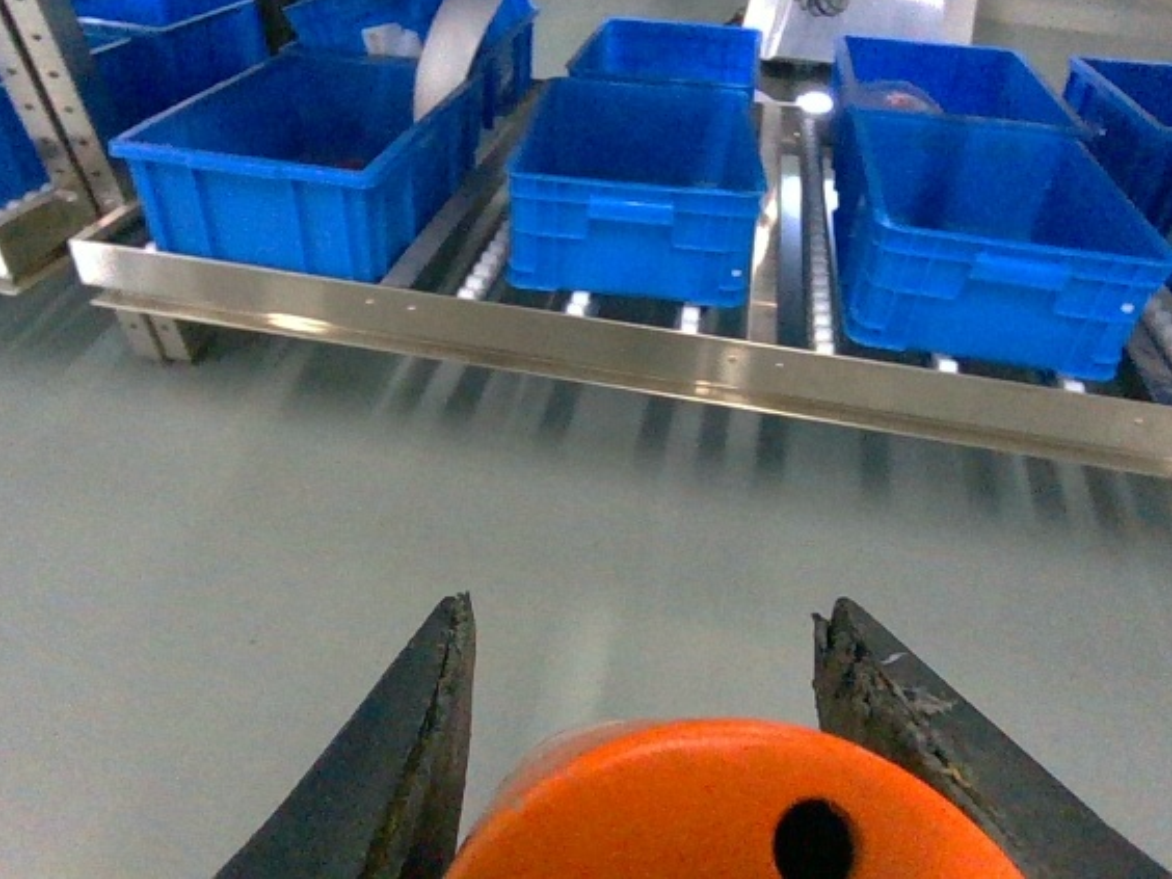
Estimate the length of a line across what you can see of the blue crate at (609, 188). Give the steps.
Real size: about 30.6 cm
Edge pixels: (511, 181), (761, 200)
Size in pixels = sqrt((761 - 511)^2 + (200 - 181)^2) = 251 px
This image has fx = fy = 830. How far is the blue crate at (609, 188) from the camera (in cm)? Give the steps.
Depth = focal length * real size / size in pixels = 830 * 30.6 / 251 = 101.2 cm
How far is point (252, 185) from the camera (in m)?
1.03
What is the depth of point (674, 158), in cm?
140.5
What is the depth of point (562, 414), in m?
1.42
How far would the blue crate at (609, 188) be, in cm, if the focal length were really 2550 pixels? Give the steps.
Depth = focal length * real size / size in pixels = 2550 * 30.6 / 251 = 310.9 cm
